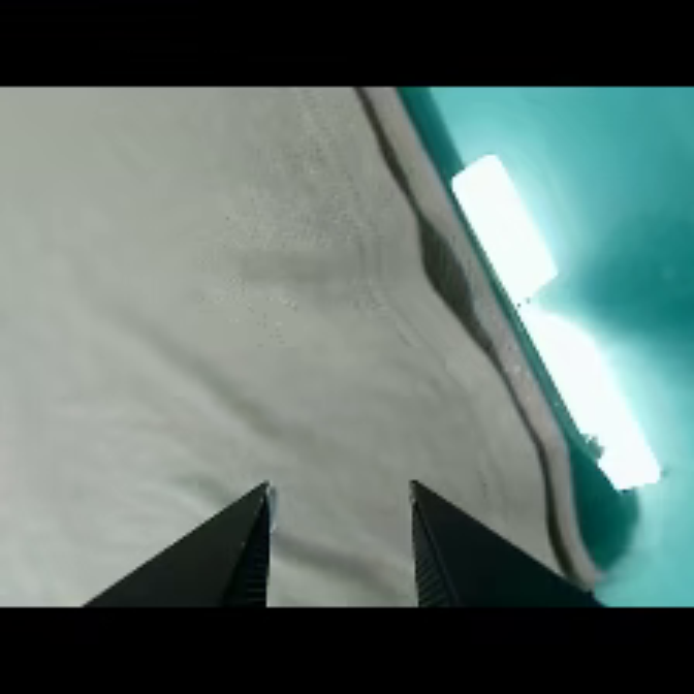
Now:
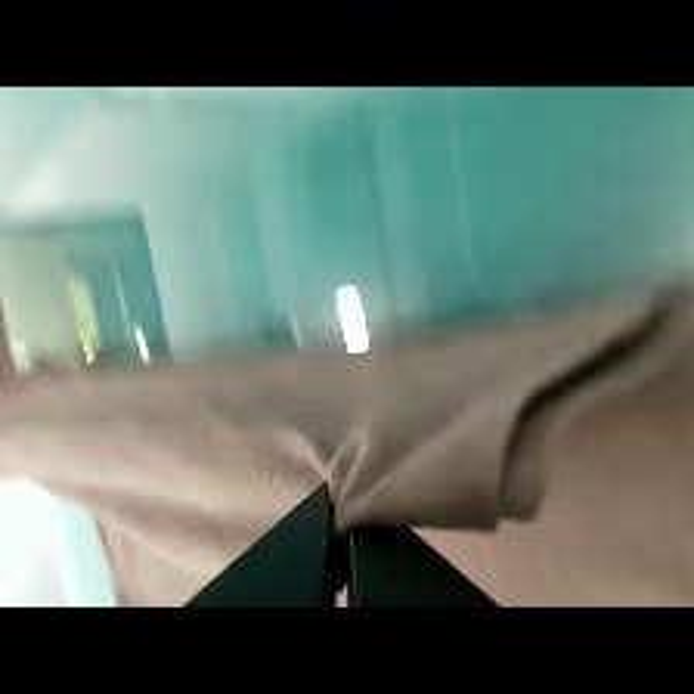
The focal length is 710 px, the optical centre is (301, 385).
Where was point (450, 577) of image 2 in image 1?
on the gripper
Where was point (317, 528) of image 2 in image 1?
on the gripper
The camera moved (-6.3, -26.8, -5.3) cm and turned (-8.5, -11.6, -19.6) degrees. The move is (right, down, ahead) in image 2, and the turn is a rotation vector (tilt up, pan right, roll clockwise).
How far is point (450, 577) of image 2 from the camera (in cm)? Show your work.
In image 1: it moves with the camera, so can't triangulate
Estimated depth ≈ 13.5 cm
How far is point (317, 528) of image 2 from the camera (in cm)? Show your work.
In image 1: it moves with the camera, so can't triangulate
Estimated depth ≈ 16.2 cm
